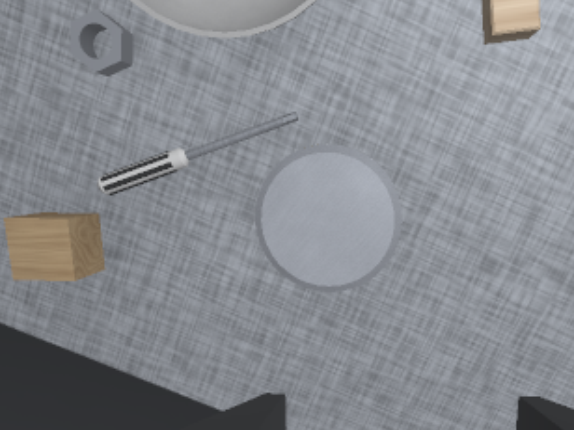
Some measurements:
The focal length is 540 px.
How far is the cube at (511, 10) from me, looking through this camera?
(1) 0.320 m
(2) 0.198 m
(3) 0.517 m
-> 1
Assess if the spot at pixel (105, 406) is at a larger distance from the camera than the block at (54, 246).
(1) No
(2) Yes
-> 2
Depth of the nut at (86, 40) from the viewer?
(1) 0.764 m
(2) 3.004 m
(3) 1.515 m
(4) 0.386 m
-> 4
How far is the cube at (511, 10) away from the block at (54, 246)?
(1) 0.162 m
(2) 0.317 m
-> 2
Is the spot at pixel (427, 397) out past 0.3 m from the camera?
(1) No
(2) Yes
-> 2
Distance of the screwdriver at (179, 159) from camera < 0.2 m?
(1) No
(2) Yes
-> 1
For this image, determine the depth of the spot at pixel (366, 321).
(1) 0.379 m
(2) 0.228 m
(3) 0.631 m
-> 1
